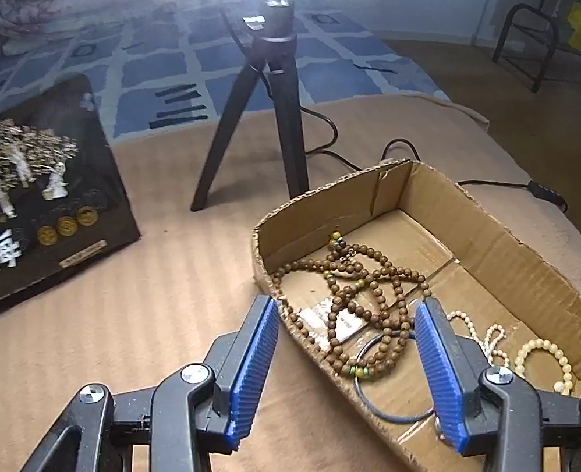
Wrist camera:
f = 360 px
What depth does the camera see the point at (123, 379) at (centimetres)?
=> 22.8 centimetres
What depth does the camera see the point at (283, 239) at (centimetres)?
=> 27.3 centimetres
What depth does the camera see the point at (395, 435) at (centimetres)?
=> 20.4 centimetres
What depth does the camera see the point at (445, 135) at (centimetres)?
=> 43.2 centimetres
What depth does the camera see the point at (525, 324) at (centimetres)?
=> 24.9 centimetres
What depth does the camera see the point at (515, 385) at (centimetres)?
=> 6.7 centimetres
